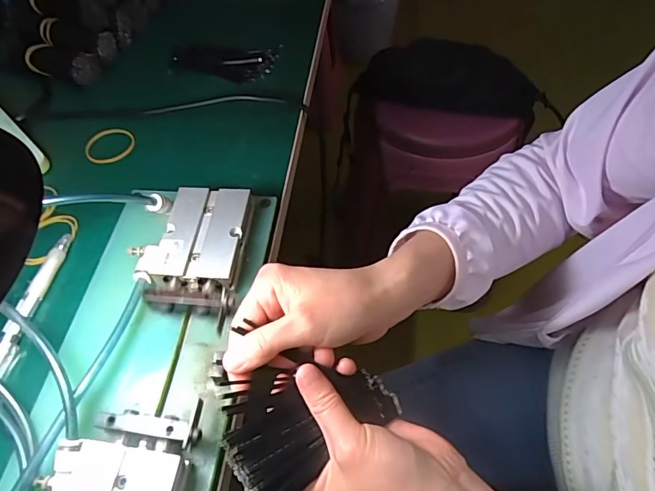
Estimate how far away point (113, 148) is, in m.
0.414
